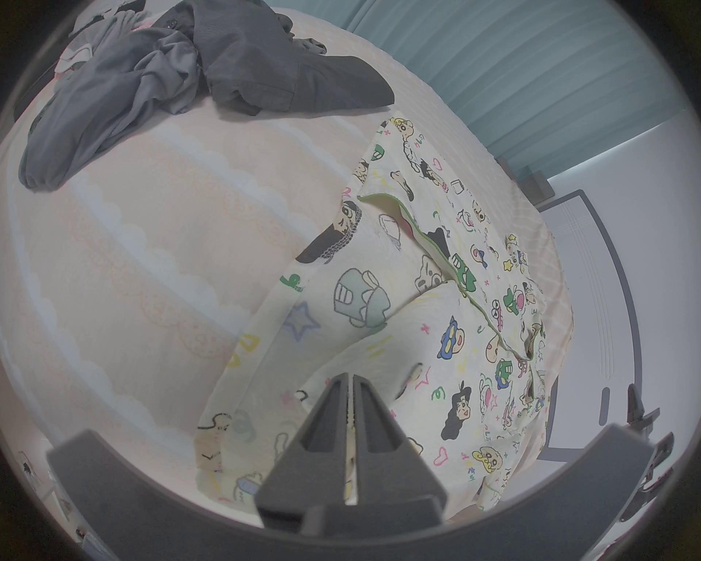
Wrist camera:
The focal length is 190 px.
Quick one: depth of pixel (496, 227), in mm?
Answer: 367 millimetres
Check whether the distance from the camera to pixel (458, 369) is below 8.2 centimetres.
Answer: no
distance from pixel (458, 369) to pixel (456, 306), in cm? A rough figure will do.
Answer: 7 centimetres
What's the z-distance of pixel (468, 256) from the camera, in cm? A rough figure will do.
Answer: 23 centimetres
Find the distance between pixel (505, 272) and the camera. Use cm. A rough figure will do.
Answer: 31 centimetres
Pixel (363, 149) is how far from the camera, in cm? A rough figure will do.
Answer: 19 centimetres
